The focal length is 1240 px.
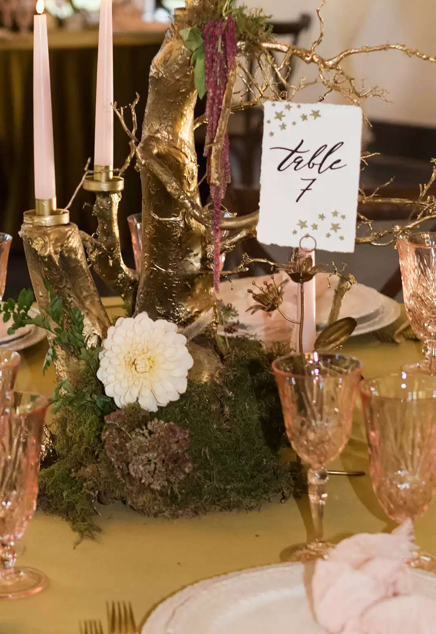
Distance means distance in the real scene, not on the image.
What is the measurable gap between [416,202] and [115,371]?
327mm

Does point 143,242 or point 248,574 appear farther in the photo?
point 143,242

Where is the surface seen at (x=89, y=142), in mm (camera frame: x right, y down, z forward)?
(-529, -719, 5114)

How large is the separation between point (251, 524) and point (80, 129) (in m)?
4.04

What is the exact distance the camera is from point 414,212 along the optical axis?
90.9 inches

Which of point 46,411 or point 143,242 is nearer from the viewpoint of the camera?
point 46,411

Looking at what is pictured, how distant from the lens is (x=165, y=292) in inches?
51.1

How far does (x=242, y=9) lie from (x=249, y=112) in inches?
175

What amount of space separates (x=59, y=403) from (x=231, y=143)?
4574mm

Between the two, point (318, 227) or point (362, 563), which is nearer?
point (362, 563)

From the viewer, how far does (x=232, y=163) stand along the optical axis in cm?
696

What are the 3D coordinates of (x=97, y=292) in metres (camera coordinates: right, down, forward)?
(-0.12, -0.03, 1.28)

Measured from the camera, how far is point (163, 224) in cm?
128

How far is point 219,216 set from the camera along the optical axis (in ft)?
3.91

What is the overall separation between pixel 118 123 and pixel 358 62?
1.81m

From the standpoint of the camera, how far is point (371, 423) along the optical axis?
40.3 inches

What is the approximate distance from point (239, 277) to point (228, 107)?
1145 millimetres

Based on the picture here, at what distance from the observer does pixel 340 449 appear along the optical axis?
1.06 metres

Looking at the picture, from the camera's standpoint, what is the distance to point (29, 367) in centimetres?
170

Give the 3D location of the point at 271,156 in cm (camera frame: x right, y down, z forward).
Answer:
(5, -15, 117)

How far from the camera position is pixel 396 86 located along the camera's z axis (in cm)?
714
